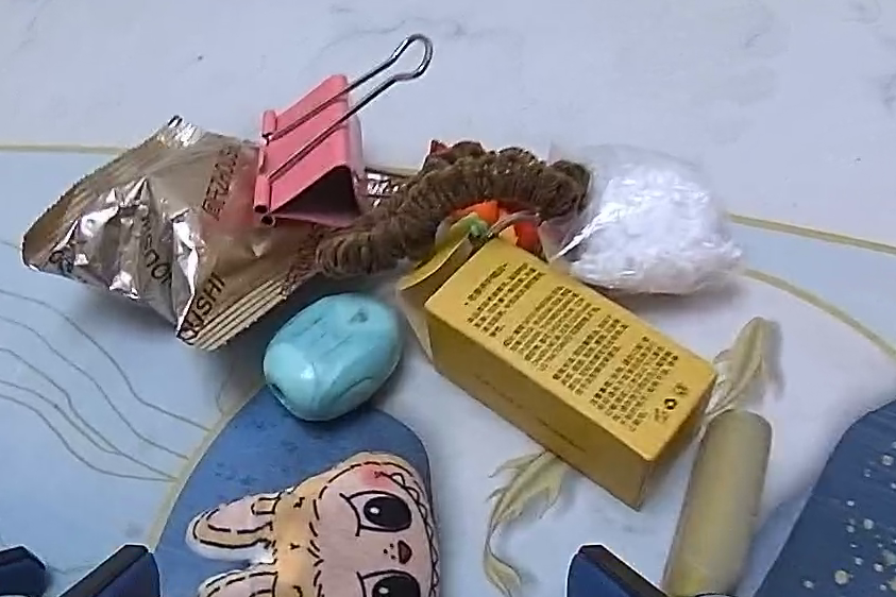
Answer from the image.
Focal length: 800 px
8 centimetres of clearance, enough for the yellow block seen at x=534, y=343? Yes
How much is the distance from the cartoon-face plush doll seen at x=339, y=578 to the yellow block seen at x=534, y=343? 7.1 centimetres
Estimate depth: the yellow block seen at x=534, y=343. 18.7 centimetres
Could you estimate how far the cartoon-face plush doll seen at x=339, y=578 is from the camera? 16.5 centimetres
